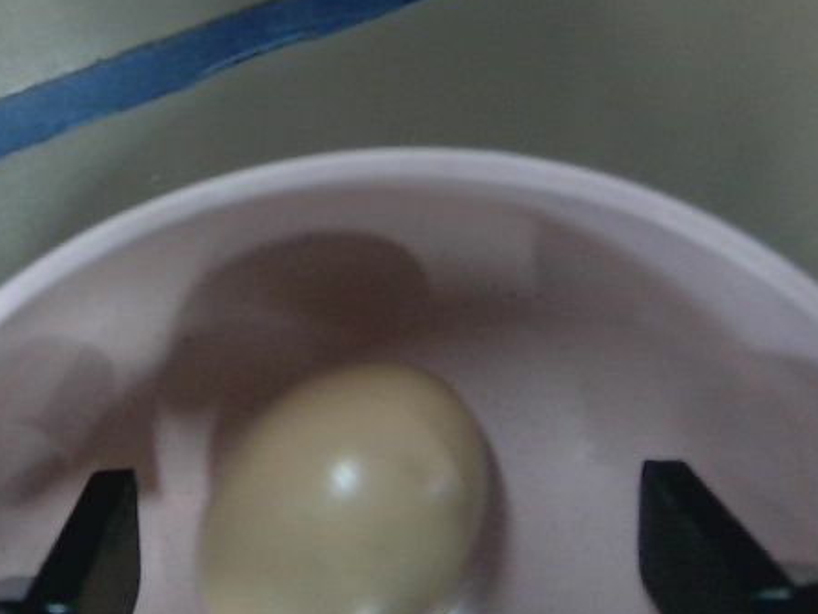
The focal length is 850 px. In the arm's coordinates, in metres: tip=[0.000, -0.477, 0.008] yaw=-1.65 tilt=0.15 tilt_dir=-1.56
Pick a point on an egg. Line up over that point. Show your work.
Egg: pixel (346, 505)
Going straight down, the gripper lands at: (382, 491)
Error right in the picture ≈ -0.010 m
Error up in the picture ≈ 0.006 m
Picture right, in the arm's axes = (cos(yaw), sin(yaw)) = (cos(-1.65), sin(-1.65)) = (-0.079, -0.997)
Picture up, in the arm's axes = (-sin(yaw), cos(yaw)) = (0.997, -0.079)
Move = error right × picture right + error up × picture up = -0.010 × (-0.079, -0.997) + 0.006 × (0.997, -0.079) = (0.007, 0.009) m
Target = tip + move = (0.000, -0.477) + (0.007, 0.009) = (0.007, -0.468) m
Length of the move = √(0.007² + 0.009²) = 0.011 m
Lined up before the move (within 0.02 m)? 0.011 < 0.02, so yes
